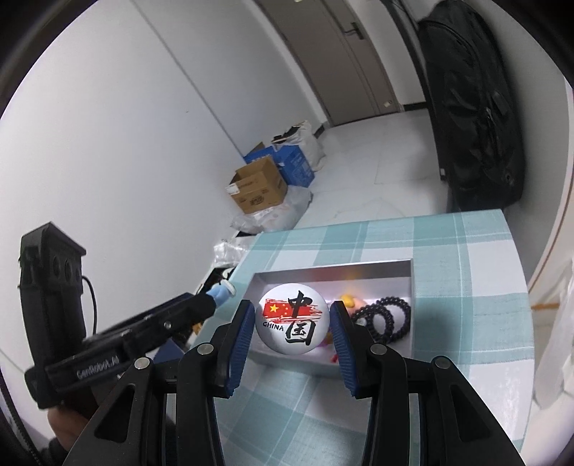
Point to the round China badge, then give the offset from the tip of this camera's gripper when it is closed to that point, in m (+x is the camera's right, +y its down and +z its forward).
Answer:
(291, 319), offset (-0.003, 0.001, -0.016)

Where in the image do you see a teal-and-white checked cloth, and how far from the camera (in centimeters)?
(466,251), 20.2 centimeters

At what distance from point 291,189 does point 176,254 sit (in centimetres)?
73.3

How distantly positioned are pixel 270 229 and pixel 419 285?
92.8 centimetres

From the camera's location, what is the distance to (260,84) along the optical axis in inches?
56.43

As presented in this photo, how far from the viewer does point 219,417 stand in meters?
0.200

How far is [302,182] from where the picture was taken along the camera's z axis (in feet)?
4.513

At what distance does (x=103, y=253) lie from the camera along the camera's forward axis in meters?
0.678

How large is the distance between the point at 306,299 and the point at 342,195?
114.2cm

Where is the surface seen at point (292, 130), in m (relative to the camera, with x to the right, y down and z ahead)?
(-0.014, -0.823, 1.384)

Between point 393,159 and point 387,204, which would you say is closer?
point 387,204

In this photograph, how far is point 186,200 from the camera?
3.341ft

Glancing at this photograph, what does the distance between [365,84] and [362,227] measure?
2.211 metres

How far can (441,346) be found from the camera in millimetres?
157

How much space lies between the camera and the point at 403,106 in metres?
1.714

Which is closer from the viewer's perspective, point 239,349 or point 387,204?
point 239,349

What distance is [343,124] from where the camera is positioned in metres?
2.152

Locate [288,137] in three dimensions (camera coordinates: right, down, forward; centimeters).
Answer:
(-3.7, -73.7, 134.2)

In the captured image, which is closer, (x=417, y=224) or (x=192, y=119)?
(x=417, y=224)
